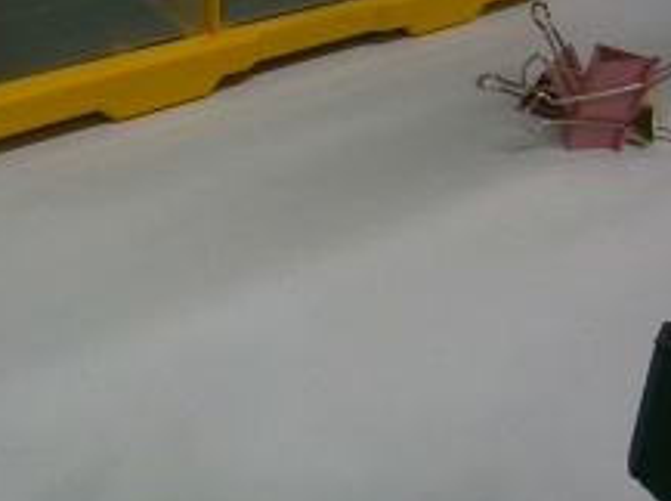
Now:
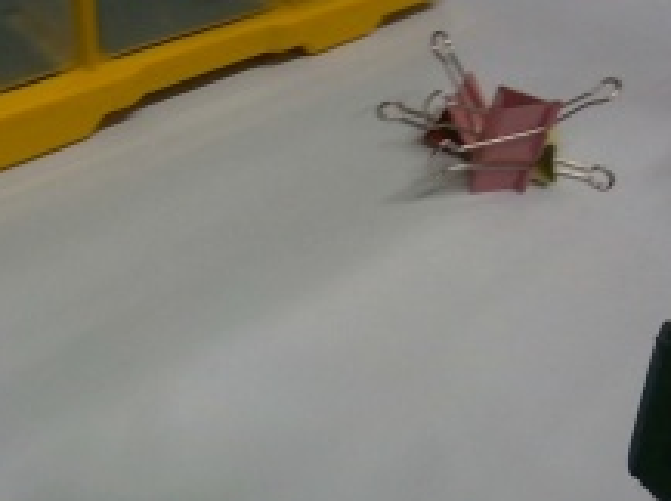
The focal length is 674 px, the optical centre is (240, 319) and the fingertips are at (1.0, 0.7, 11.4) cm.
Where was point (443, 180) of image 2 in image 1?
[538, 138]
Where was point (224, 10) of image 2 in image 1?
out of view
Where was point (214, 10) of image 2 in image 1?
out of view
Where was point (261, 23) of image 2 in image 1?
[368, 2]
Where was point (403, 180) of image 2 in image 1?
[497, 139]
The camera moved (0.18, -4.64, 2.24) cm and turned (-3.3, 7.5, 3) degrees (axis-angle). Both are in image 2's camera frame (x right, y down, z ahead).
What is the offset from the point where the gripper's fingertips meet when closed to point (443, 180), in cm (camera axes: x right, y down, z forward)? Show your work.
Match in image 1: (538, 138)
Lens distortion: small
With the camera's turn undone = (538, 138) rotated by (3.3, -7.5, -3) degrees = (432, 92)
Shift in y = 92 - 180 = -88 px
Pixels from centre = 92 - 319 = -227 px
Depth = (focal length * move down - pixels from centre * move ahead) / shift = (674 * (-4.64) - (-227) * 2.24) / (-88) = (-3127.36 - (-508.48)) / (-88) = -2618.88 / (-88) = 29.8 cm
Right of the camera = (x - centre x) * depth / focal length = (443 - 240) * 29.8 / 674 = 9.0 cm
Down from the camera = (y - centre y) * depth / focal length = (180 - 319) * 29.8 / 674 = -6.1 cm
From the fingertips = (right, down, depth) - fingertips = (9.0, -6.1, 29.8) - (1.0, 0.7, 11.4) = (8.0, -6.8, 18.4) cm
Between the fingers? no
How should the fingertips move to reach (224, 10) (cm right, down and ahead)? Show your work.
Match in image 1: out of view, so can't triangulate
Depth by eye ~ 32.2 cm
Right of the camera = (x - centre x) * depth / focal length = (224 - 240) * 32.2 / 674 = -0.8 cm
Down from the camera = (y - centre y) * depth / focal length = (10 - 319) * 32.2 / 674 = -14.8 cm
From the fingertips = (right, down, depth) - fingertips = (-0.8, -14.8, 32.2) - (1.0, 0.7, 11.4) = (-1.8, -15.5, 20.8) cm
Between the fingers? no
